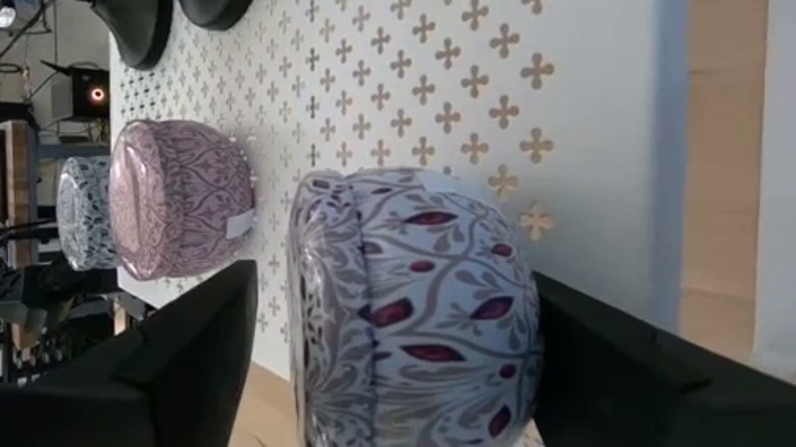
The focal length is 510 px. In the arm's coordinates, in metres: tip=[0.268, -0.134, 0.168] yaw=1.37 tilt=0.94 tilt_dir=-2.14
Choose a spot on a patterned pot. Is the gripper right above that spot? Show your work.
Patterned pot: at (181, 178)
Where the gripper would land: (686, 224)
Offset right in the image ≈ -0.091 m
Offset up in the image ≈ 0.021 m
Image right, in the arm's axes = (cos(yaw), sin(yaw)) = (cos(1.37), sin(1.37)) = (0.199, 0.980)
Image up, in the arm's axes = (-sin(yaw), cos(yaw)) = (-0.980, 0.199)
Move = offset right × image right + offset up × image up = -0.091 × (0.199, 0.980) + 0.021 × (-0.980, 0.199) = (-0.039, -0.085) m
Goal = tip + move = (0.268, -0.134) + (-0.039, -0.085) = (0.229, -0.219) m
Distance to move = √((-0.039)² + (-0.085)²) = 0.094 m
Lined up (within 0.02 m)? 0.094 ≥ 0.02, so no
